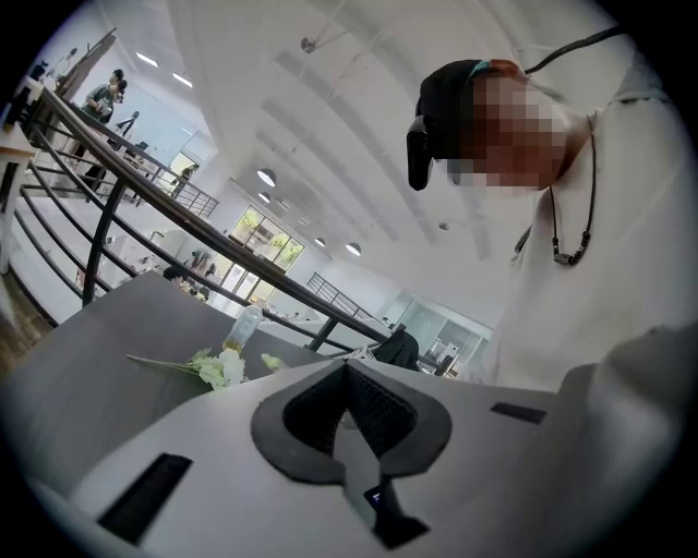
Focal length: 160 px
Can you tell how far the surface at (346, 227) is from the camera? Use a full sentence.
Along the camera's viewing axis, the surface at (346, 227) is 6.47 metres out.
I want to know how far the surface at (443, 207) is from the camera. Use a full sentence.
The surface at (443, 207) has a depth from the camera of 3.05 metres.
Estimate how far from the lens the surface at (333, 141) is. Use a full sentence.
The camera is separated from the surface at (333, 141) by 3.11 metres.
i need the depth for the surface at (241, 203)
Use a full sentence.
The surface at (241, 203) has a depth from the camera of 5.92 metres.
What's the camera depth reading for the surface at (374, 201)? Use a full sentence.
The camera depth at the surface at (374, 201) is 4.37 metres.
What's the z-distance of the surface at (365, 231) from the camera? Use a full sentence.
The surface at (365, 231) lies at roughly 6.03 metres from the camera.
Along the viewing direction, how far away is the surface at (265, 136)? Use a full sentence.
Looking through the camera, the surface at (265, 136) is about 3.64 metres away.
